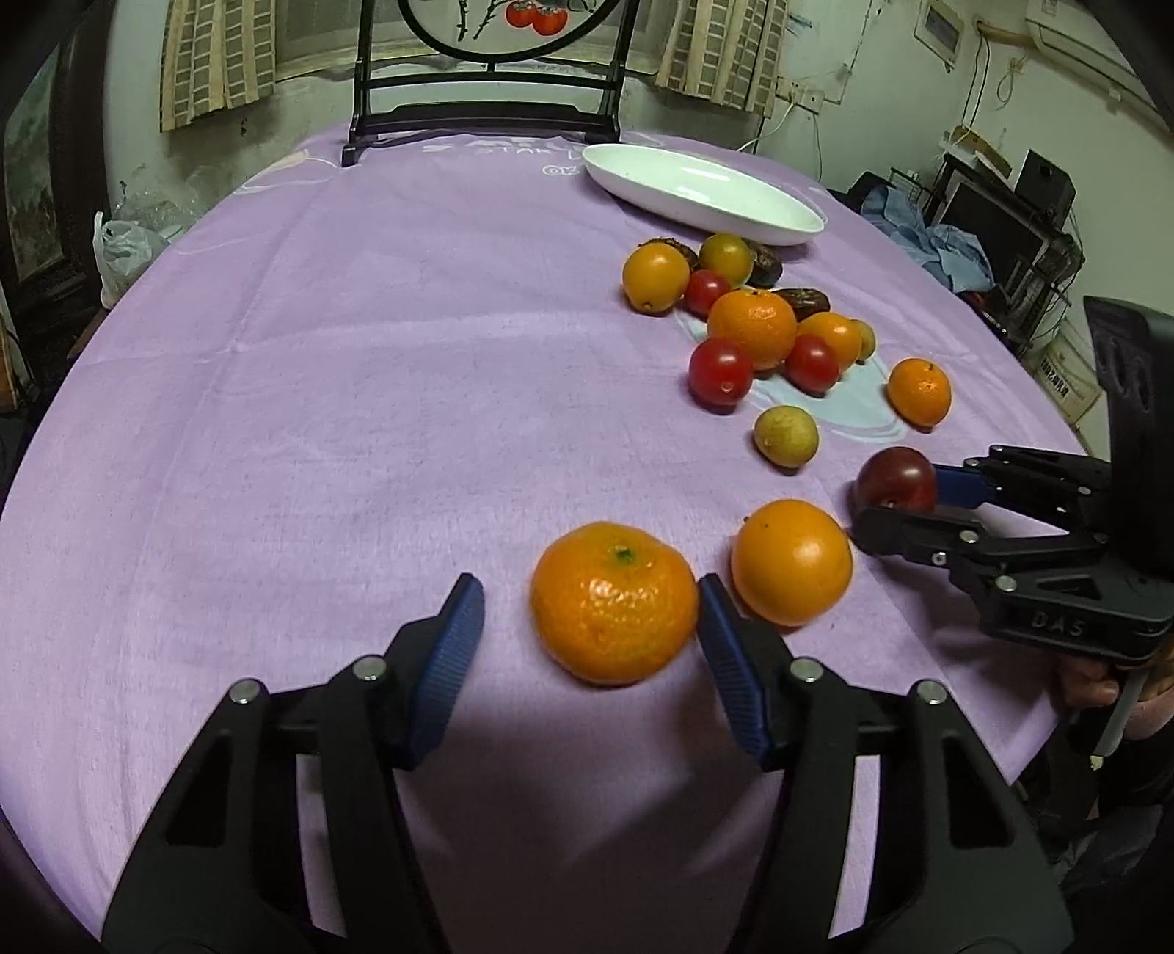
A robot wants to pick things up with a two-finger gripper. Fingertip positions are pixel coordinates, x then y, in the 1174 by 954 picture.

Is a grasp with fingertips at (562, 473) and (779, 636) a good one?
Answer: No

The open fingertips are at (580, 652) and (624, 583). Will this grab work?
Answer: No

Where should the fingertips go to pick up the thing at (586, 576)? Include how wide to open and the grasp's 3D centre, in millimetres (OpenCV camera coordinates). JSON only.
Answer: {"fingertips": [[500, 556], [704, 669]], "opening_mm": 63, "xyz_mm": [4, 39, 114]}

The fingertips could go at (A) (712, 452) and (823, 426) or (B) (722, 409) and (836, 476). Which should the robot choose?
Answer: A

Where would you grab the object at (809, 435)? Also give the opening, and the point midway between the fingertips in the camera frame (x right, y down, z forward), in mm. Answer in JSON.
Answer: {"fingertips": [[765, 394], [806, 515]], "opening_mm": 65, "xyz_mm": [80, -7, 172]}

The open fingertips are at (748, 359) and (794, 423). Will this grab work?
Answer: No

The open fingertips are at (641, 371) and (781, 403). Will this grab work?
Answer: Yes

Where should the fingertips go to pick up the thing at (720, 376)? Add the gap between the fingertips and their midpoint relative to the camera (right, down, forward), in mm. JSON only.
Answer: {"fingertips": [[668, 377], [755, 387]], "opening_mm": 43, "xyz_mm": [55, -36, 188]}

